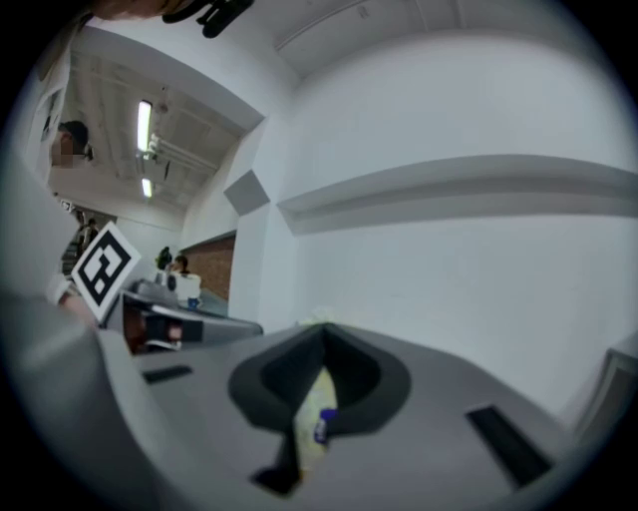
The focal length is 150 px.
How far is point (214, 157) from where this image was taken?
84.67 inches

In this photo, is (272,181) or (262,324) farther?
(272,181)

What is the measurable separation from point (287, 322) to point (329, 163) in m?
0.83

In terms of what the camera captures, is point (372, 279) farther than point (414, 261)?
Yes

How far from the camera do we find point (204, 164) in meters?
2.04

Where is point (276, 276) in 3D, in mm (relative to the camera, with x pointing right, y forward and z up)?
(-237, 755, -131)

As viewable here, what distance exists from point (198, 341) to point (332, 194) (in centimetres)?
65.5

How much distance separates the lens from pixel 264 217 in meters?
0.76

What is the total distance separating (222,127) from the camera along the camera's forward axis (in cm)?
159.6

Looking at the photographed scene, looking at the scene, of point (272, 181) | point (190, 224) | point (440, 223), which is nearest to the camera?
point (440, 223)

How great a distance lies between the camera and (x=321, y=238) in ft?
2.42

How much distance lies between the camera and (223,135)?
176.1 cm

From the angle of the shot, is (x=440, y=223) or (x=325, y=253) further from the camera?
(x=325, y=253)

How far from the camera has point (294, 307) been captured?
2.552ft

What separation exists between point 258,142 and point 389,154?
70.1 cm

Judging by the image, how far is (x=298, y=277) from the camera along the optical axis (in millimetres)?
789

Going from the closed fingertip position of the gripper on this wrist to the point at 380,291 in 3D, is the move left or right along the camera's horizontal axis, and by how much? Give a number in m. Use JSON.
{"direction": "right", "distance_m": 0.228}

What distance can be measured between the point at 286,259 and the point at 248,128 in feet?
3.31

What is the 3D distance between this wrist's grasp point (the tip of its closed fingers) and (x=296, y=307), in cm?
72.1

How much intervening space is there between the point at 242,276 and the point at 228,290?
2.381 feet

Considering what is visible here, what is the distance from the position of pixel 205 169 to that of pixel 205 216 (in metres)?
1.12

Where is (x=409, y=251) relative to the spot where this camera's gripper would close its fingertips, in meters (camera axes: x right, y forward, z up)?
(0.323, 0.396, 0.056)

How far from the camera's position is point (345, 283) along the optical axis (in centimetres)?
63.1

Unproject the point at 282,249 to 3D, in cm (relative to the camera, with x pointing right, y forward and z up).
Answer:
(-21.5, 79.4, 1.5)

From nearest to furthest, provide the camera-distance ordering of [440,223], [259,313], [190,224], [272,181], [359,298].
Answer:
[440,223] < [359,298] < [259,313] < [272,181] < [190,224]

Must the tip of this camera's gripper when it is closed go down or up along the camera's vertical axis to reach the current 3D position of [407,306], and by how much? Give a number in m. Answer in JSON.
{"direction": "down", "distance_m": 0.144}

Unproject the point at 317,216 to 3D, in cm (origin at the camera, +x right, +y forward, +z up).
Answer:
(-2.6, 77.4, 18.7)
